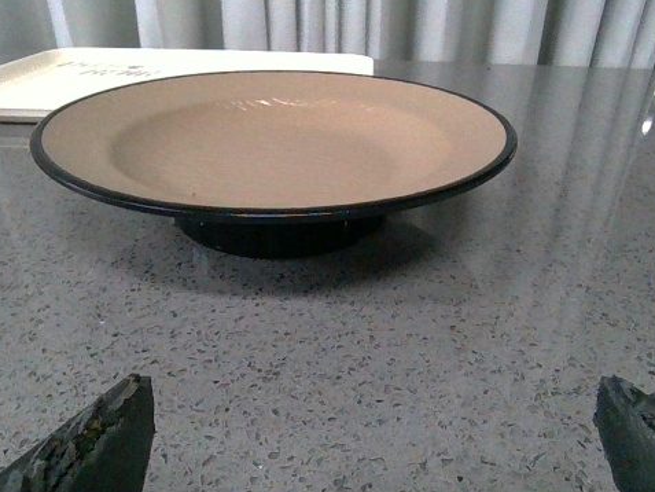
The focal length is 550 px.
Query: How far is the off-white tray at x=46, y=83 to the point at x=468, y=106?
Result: 43.9 cm
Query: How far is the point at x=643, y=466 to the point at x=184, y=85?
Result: 30.3 cm
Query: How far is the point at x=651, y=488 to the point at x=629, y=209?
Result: 24.7 cm
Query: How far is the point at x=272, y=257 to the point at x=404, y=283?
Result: 5.9 cm
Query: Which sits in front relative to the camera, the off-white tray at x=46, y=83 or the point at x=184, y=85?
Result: the point at x=184, y=85
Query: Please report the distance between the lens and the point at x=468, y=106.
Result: 29.3 cm
